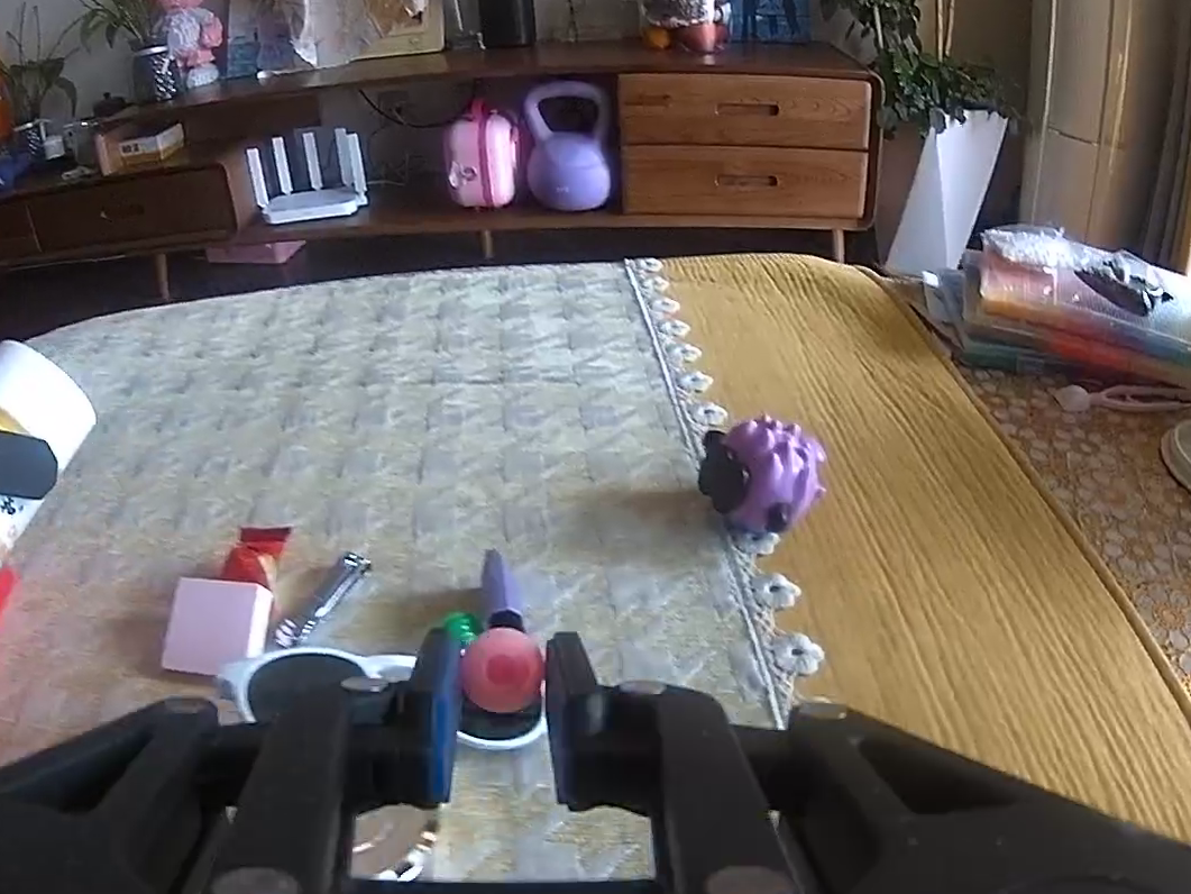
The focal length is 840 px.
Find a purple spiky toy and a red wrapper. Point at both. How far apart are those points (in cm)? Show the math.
Purple spiky toy: pixel (763, 473), depth ≈ 34.6 cm
Red wrapper: pixel (254, 555), depth ≈ 35.7 cm
Difference in the image plane ≈ 22.4 cm
Depth difference = 35.7 - 34.6 = 1.1 cm
Straight-line distance = √(difference in the image plane² + depth difference²) = √(22.4² + 1.1²) = 22.4 cm
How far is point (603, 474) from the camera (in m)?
0.418
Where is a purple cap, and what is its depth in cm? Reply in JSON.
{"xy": [501, 586], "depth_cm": 32.7}
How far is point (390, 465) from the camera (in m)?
0.440
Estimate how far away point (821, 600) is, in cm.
33.3
